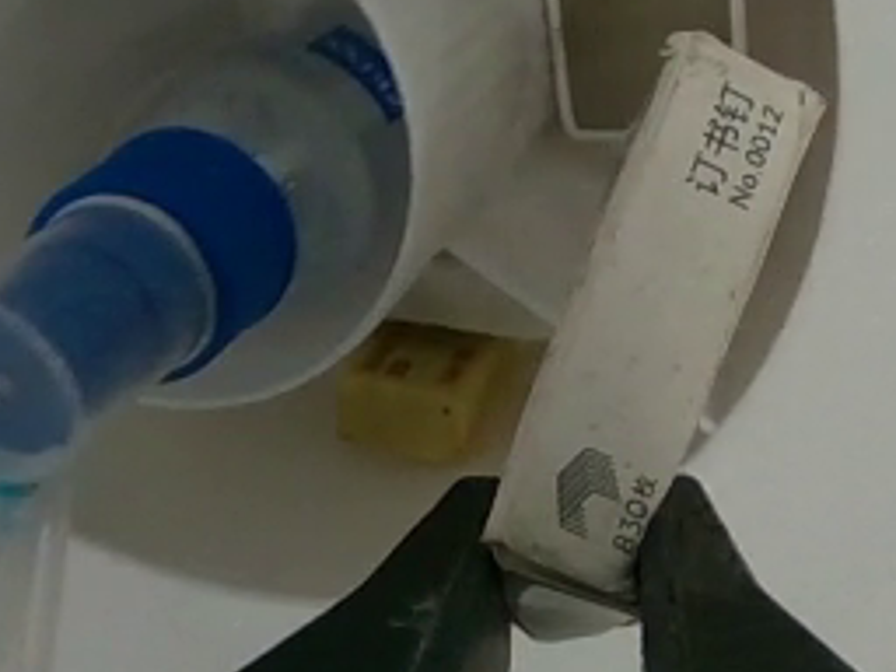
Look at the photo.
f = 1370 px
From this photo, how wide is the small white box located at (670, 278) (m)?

Probably around 0.015m.

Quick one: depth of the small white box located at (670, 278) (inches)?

5.0in or so.

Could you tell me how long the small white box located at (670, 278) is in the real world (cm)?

Roughly 5.9cm.

